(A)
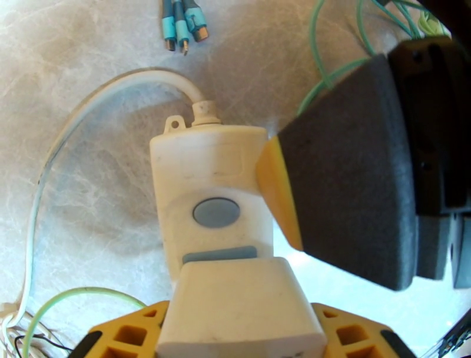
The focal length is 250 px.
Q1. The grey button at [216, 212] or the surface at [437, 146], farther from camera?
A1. grey button at [216, 212]

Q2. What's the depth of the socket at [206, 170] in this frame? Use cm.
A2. 9.7

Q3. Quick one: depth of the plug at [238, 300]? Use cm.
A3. 7.4

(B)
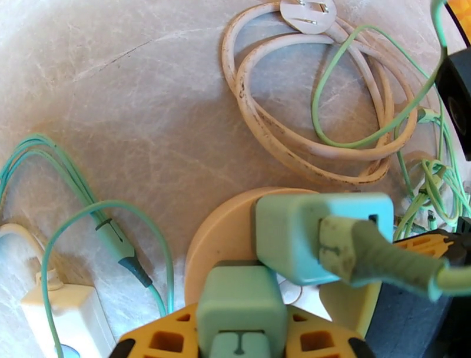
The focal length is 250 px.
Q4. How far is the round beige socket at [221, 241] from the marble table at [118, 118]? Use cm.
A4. 8.7

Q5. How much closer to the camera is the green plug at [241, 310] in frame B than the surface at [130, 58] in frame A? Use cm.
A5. 5.5

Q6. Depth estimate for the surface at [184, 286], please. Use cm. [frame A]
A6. 8.4

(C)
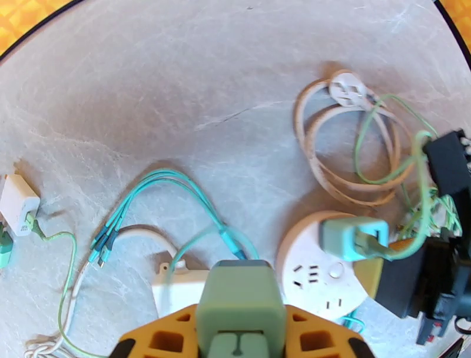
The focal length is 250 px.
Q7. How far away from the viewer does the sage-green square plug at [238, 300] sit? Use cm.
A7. 6.3

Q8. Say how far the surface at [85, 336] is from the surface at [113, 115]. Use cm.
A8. 25.4

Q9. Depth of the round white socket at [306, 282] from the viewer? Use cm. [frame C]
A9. 19.3

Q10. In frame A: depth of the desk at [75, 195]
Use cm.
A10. 12.6

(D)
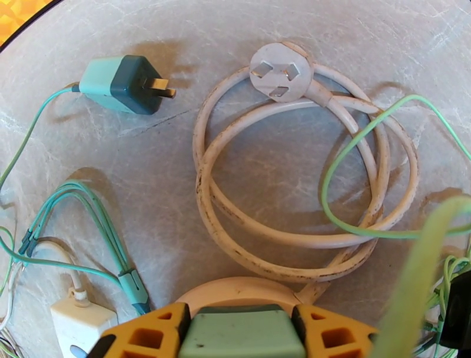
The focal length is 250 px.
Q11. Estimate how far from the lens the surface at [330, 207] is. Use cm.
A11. 14.1

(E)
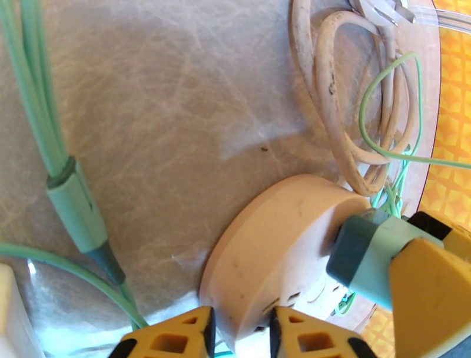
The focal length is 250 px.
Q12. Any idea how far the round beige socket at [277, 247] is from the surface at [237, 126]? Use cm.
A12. 4.3

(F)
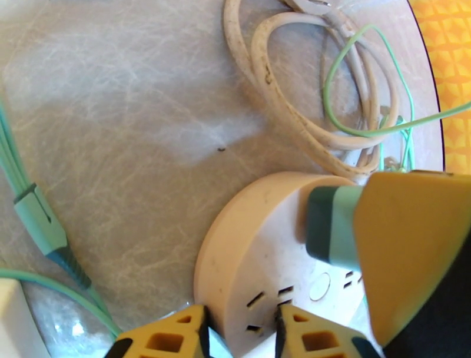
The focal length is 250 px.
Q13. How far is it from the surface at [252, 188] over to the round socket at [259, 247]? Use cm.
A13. 2.9

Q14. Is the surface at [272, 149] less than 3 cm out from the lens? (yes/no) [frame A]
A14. No

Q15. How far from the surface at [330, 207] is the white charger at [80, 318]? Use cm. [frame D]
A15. 17.9

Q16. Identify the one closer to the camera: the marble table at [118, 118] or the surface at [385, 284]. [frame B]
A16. surface at [385, 284]

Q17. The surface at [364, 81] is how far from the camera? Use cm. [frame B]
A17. 14.8

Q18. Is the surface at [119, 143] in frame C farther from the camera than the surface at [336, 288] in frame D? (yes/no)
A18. Yes

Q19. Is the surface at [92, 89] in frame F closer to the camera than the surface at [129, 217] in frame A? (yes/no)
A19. Yes

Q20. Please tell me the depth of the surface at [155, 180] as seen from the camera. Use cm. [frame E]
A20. 7.4

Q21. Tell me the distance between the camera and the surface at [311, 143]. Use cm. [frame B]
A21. 12.9

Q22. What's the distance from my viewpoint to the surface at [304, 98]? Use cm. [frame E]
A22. 10.0

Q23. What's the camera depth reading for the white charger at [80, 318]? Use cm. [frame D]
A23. 12.1

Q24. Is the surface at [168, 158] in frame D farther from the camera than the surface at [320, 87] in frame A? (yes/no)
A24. Yes

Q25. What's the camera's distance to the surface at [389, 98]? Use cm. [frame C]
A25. 23.0

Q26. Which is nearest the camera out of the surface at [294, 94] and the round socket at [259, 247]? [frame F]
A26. round socket at [259, 247]

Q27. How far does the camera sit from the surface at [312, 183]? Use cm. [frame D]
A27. 14.3

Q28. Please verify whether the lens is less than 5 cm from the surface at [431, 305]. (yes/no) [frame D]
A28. No

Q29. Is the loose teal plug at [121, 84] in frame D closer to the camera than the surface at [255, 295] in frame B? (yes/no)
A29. No

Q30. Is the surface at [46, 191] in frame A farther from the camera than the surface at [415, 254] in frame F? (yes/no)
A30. Yes

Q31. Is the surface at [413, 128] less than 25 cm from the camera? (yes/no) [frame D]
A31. Yes

